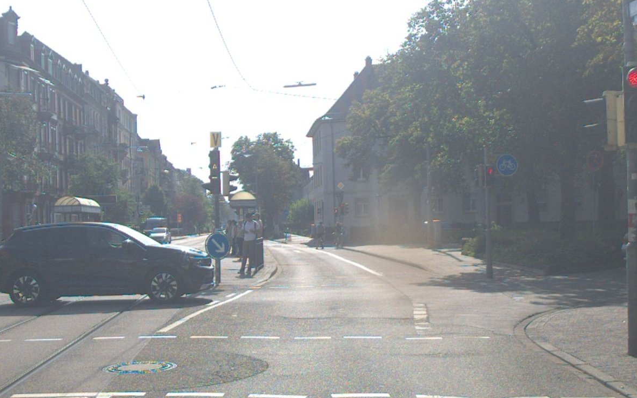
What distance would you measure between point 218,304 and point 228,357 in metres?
6.58

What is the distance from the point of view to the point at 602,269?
84.5 feet

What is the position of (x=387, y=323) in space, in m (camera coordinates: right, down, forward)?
(1.05, 1.80, 13.18)

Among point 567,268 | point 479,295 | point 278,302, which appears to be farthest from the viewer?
point 567,268

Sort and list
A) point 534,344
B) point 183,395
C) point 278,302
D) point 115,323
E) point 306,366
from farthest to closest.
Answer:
1. point 278,302
2. point 115,323
3. point 534,344
4. point 306,366
5. point 183,395

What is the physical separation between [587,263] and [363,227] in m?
51.0

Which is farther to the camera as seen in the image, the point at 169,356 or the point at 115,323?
the point at 115,323

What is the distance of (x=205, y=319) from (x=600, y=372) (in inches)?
271

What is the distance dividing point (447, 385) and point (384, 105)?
60.5 metres

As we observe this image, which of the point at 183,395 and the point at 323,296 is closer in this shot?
the point at 183,395

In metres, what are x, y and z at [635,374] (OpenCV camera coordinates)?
(3.11, 1.64, 8.59)

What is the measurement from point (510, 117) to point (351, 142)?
139ft

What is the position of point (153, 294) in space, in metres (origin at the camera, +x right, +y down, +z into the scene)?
(-3.25, 1.79, 17.05)

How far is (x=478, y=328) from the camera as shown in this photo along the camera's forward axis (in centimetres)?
1253

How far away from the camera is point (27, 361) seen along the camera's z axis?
9.81m

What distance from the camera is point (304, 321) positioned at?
44.9 ft

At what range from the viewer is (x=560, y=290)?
18241 mm

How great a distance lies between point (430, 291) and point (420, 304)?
3.01 metres

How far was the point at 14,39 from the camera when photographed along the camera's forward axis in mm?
74661

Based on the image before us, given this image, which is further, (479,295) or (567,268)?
(567,268)

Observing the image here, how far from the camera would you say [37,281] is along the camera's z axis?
1695 cm

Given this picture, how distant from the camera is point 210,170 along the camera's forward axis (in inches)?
881

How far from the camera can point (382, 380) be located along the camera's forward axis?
8.38 metres
